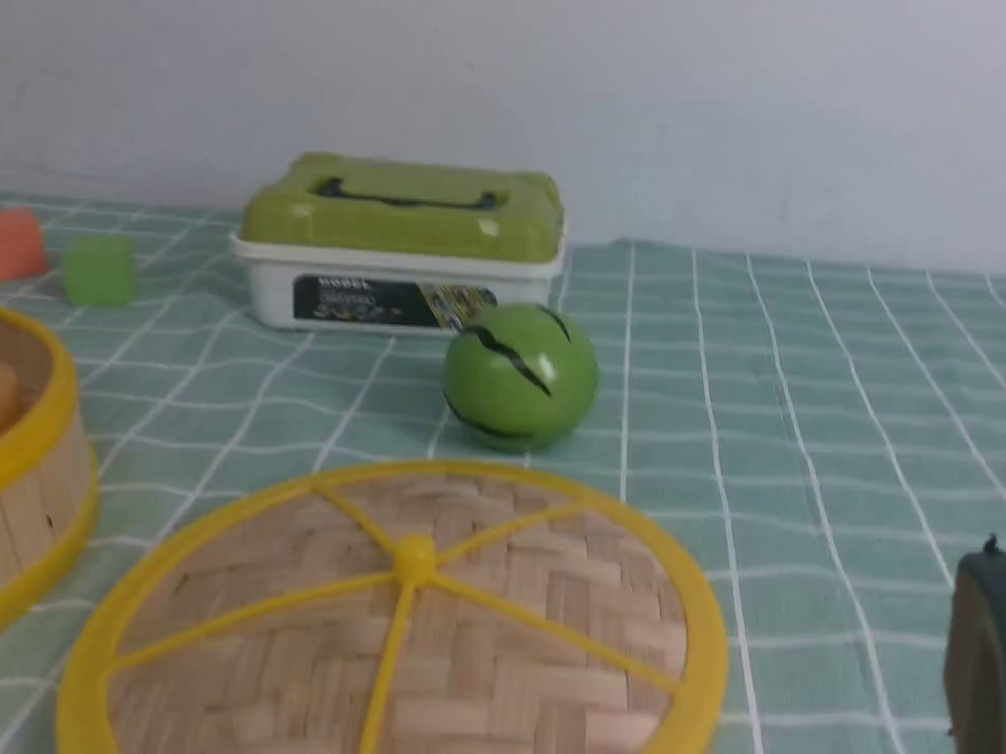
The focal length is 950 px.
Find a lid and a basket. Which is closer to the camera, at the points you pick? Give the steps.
Lid: at (347, 202), depth ~ 56.2 cm
Basket: at (427, 605), depth ~ 32.9 cm
Comparison: 32.9 < 56.2
Closer to the camera: basket
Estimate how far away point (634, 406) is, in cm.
54.0
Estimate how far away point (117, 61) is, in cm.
73.5
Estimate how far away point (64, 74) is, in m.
0.743
